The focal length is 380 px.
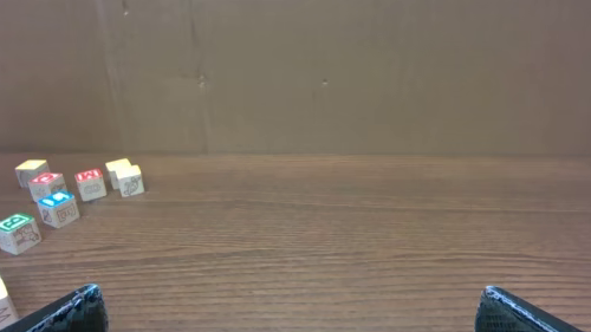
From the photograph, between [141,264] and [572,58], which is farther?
[572,58]

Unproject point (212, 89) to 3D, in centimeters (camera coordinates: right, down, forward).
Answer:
(-12.9, -11.9, 59.3)

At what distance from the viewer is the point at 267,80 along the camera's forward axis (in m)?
0.583

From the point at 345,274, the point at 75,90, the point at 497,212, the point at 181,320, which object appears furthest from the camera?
the point at 75,90

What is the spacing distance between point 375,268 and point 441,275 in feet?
0.204

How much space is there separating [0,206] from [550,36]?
77.8 centimetres

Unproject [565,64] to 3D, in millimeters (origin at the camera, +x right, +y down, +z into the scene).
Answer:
(384, -145, 547)

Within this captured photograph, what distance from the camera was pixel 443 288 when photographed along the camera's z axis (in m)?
0.353

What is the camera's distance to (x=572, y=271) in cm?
37.1

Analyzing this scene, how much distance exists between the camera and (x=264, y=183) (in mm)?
542

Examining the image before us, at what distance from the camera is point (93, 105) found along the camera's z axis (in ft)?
2.024

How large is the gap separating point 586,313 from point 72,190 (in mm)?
603

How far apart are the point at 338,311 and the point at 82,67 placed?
532mm

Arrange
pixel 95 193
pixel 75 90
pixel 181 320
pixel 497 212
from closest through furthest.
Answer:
pixel 181 320 < pixel 497 212 < pixel 95 193 < pixel 75 90

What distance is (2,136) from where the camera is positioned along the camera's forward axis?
0.656 meters

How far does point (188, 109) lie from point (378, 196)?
1.072ft

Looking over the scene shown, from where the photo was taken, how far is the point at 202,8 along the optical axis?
0.542 meters

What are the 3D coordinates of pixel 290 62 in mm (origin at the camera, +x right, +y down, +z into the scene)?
(-8, -154, 569)

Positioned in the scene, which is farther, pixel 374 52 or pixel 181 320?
pixel 374 52

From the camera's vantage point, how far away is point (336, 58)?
1.847 ft

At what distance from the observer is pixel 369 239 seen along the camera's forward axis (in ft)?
1.383

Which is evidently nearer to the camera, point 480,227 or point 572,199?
point 480,227

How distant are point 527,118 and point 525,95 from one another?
39 millimetres
